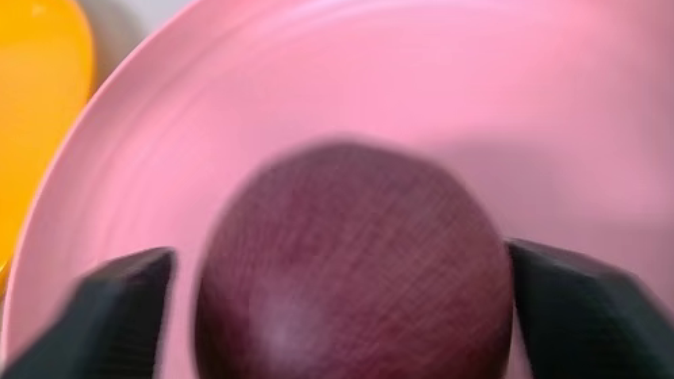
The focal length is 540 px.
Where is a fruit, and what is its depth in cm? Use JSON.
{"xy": [352, 337], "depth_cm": 7.3}
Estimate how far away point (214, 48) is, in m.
0.181
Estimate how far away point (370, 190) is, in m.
0.084
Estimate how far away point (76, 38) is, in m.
0.217
